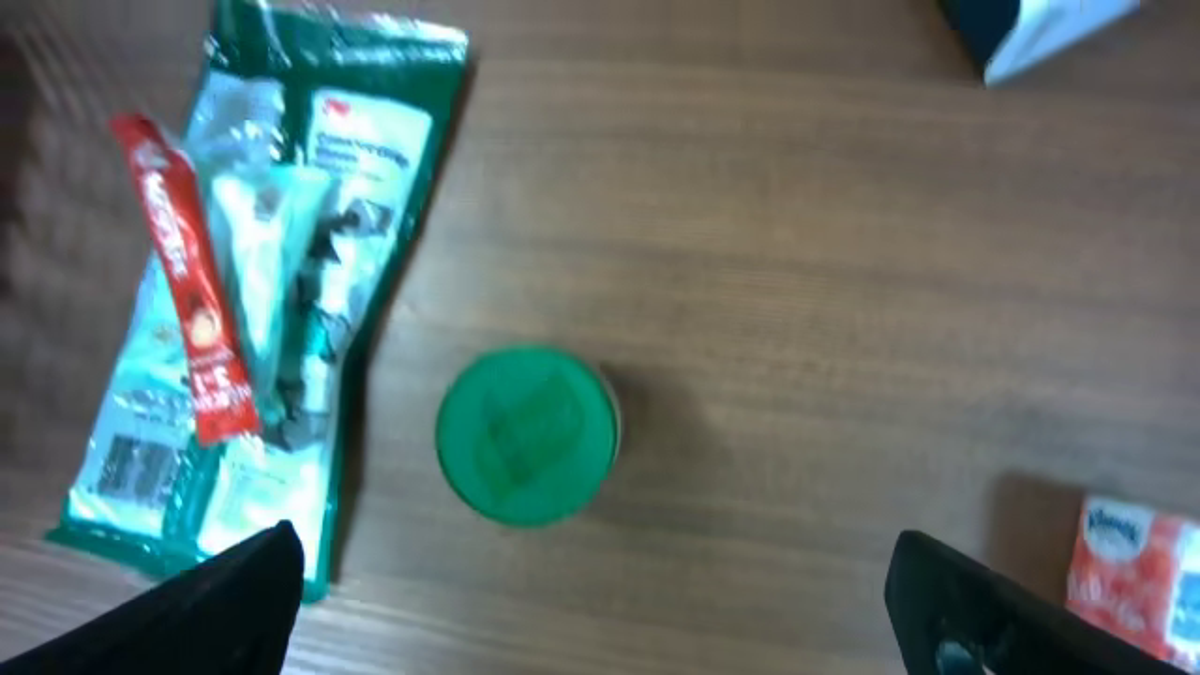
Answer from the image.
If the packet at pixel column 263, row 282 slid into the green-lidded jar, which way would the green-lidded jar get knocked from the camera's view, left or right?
right
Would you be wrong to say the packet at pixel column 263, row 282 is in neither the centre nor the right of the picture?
no
